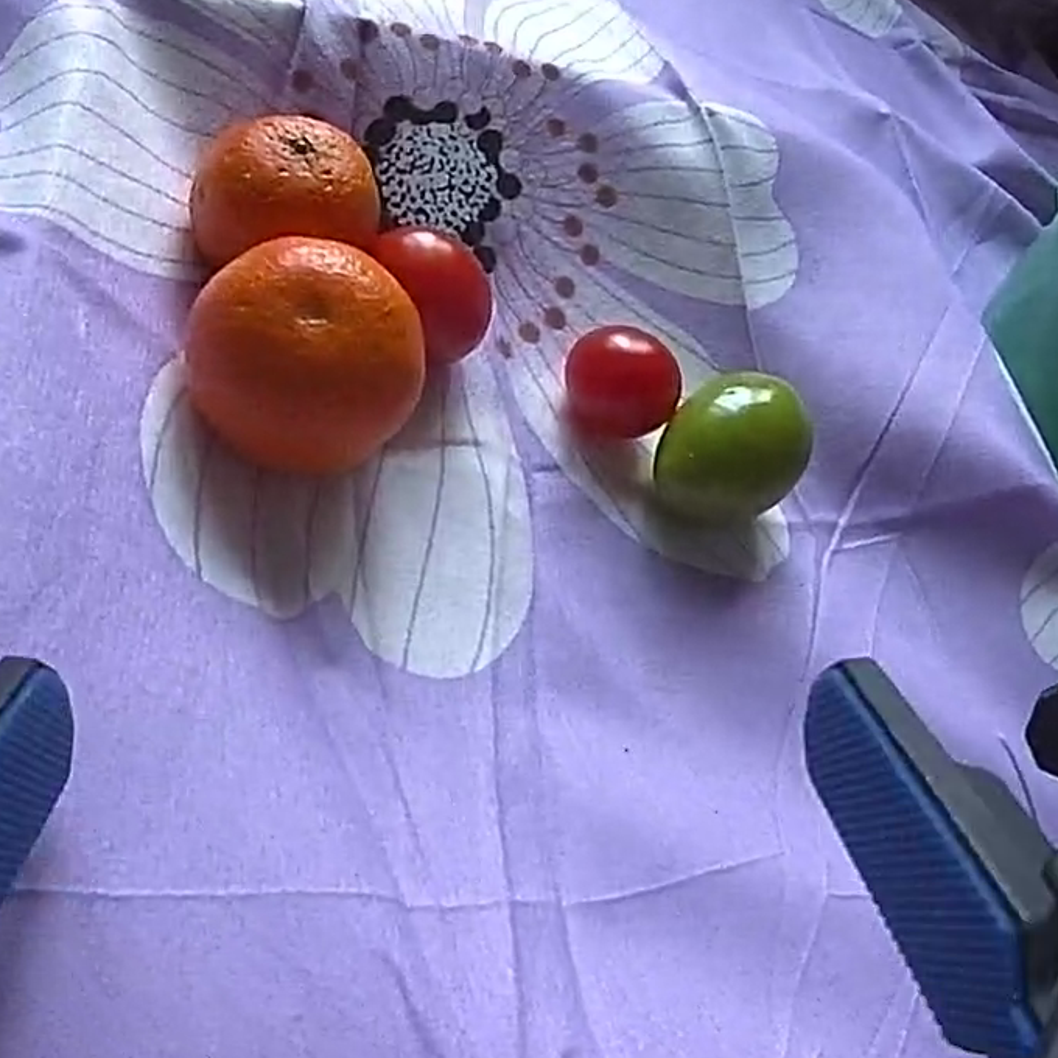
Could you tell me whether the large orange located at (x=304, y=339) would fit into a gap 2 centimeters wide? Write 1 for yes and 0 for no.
0
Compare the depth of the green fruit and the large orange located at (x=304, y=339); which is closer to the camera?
Between the large orange located at (x=304, y=339) and the green fruit, the nearer to the camera turns out to be the large orange.
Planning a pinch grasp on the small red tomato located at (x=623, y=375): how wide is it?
The width of the small red tomato located at (x=623, y=375) is 2.8 centimeters.
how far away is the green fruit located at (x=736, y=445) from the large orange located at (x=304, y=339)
The 3D distance between the large orange located at (x=304, y=339) and the green fruit located at (x=736, y=445) comes to 10.2 centimeters.
